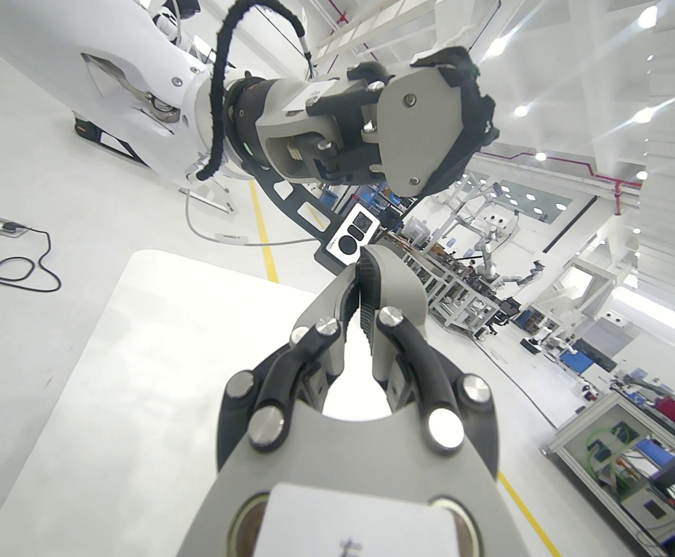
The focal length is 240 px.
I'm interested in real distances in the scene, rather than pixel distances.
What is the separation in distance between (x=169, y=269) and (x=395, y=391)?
0.590 m

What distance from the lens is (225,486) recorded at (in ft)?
0.160

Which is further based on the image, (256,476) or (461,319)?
(461,319)

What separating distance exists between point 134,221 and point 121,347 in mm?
1777

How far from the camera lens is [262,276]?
197.4cm

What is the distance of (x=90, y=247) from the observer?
1.245m

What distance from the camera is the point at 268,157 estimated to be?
14.8 centimetres

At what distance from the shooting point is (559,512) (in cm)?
176.3

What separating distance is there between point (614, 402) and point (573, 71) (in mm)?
5346

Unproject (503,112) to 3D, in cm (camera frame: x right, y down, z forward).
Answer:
(358.0, -363.2, 575.6)

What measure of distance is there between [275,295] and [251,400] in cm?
62.8

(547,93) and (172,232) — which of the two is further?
(547,93)

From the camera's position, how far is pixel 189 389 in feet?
1.114

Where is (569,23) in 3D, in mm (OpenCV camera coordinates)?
(3373, -3778, 3716)

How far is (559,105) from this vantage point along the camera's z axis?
488.1 centimetres

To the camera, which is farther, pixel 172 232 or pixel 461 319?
pixel 461 319

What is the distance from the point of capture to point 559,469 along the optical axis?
2.273 metres

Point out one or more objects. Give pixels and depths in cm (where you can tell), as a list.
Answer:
- table (157, 326): 38.4 cm
- black cable (30, 274)
